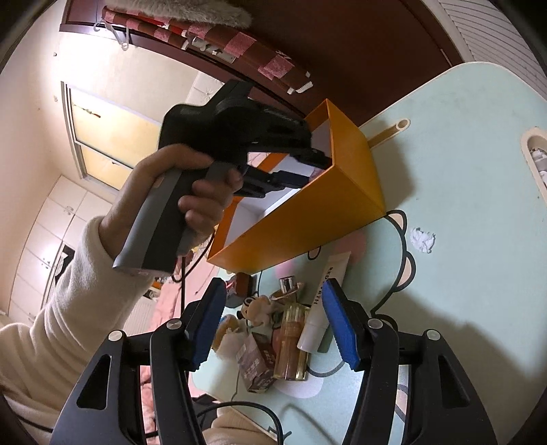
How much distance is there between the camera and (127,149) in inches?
45.28

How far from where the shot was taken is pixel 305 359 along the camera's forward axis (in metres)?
0.145

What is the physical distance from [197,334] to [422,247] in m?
0.138

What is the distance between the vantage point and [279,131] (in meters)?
0.154

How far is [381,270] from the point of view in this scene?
0.135 metres

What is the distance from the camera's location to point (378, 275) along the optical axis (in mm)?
136

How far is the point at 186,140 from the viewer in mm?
128

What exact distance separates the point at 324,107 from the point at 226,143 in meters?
0.128

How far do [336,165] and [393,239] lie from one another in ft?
0.226

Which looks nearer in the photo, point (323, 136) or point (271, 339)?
point (271, 339)

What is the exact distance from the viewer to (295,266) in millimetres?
228

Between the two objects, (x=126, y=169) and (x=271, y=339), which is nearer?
(x=271, y=339)

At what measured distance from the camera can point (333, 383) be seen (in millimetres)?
117

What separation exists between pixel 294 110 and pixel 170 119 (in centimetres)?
79.1

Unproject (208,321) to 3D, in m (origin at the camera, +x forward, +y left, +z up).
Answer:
(0.081, 0.027, -0.039)

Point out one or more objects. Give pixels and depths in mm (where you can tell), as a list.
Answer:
- mint-green table (479,212)
- small brown carton (258,363): 165 mm
- little plush toy (256,308): 198 mm
- orange container (307,223): 175 mm
- amber glass bottle (293,346)
- white tube (315,321): 148 mm

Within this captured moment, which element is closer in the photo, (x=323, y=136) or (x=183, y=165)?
(x=183, y=165)

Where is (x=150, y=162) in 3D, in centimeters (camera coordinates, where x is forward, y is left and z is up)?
(12.2, 8.3, 4.6)
